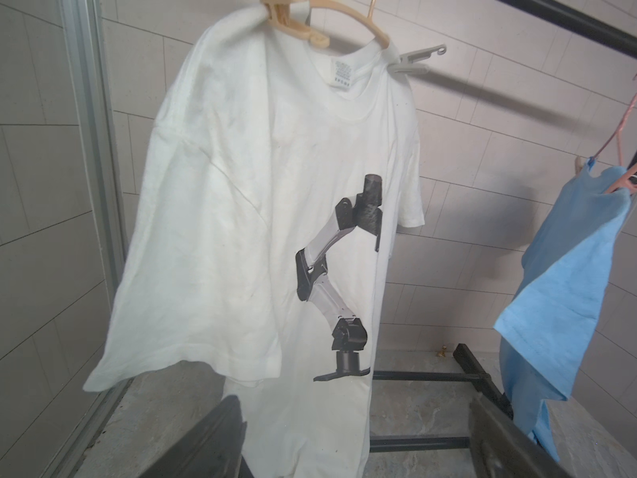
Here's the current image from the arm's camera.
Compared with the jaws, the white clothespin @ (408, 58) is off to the right.
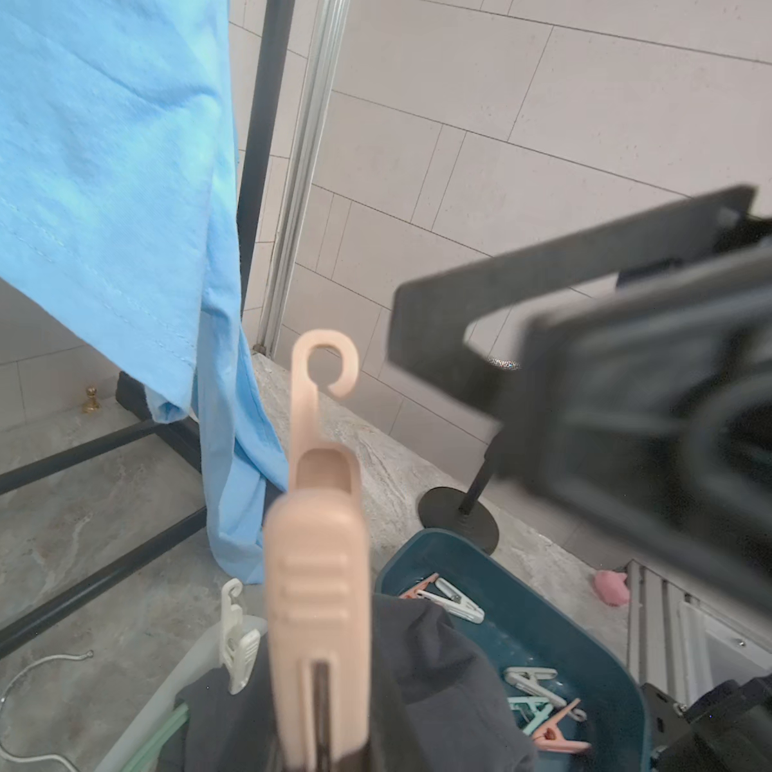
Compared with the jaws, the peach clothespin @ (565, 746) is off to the right.
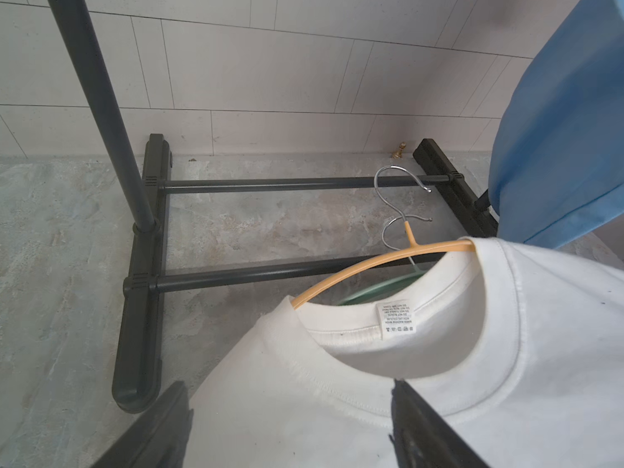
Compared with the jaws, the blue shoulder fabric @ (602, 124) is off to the right.
